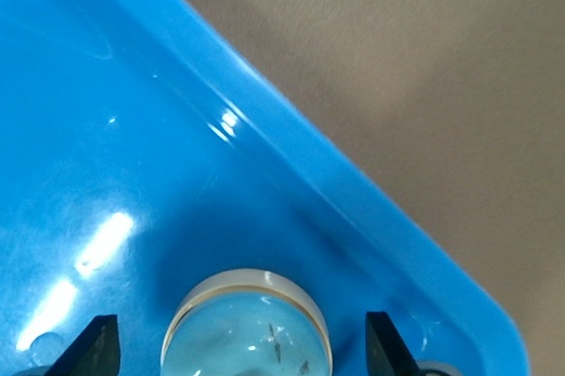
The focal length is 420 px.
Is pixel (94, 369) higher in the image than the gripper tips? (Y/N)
N.
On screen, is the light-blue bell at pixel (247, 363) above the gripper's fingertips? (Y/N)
N.
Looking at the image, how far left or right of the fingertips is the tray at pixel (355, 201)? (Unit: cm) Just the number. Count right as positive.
3.8
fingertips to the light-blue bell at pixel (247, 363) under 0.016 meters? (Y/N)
N.
